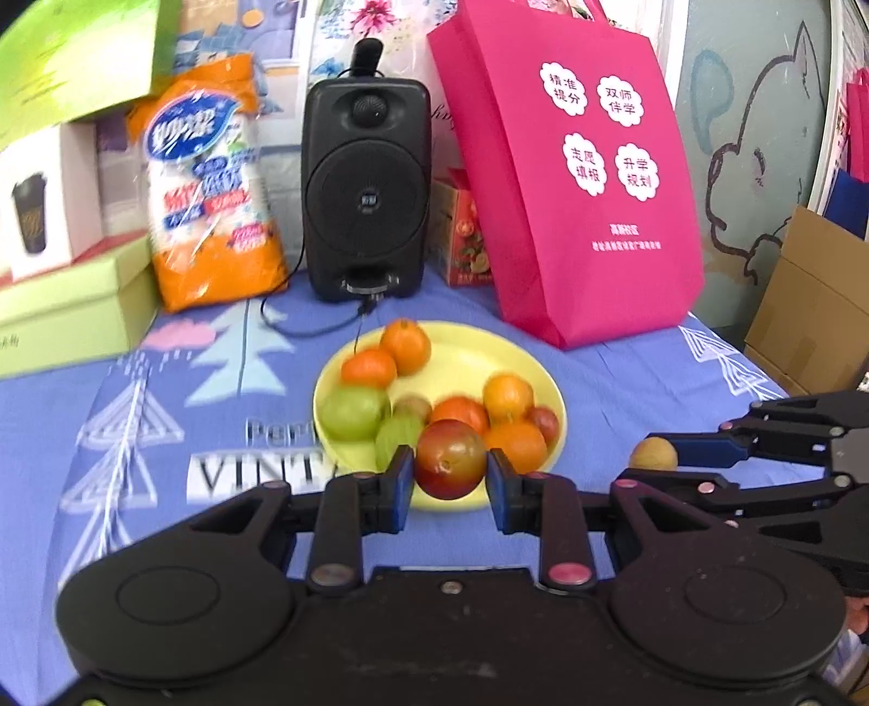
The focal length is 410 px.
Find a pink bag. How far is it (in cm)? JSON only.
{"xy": [571, 174], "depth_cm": 36.4}
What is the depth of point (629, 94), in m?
0.40
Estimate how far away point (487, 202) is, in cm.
37.5
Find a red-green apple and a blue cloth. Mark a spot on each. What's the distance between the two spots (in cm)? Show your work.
Red-green apple: at (451, 459), depth ≈ 14.2 cm
Blue cloth: at (163, 424), depth ≈ 24.8 cm
Offset across the image ≈ 21.7 cm
Depth offset = 24.8 - 14.2 = 10.6 cm
Distance = √(offset across the image² + depth offset²) = √(21.7² + 10.6²) = 24.2 cm
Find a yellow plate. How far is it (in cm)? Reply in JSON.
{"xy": [473, 342], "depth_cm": 36.0}
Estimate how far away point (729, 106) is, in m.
0.56
